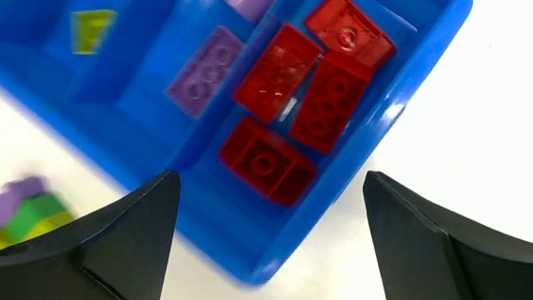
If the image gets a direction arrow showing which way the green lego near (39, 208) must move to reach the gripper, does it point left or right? right
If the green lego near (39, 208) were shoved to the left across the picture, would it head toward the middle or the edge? the edge
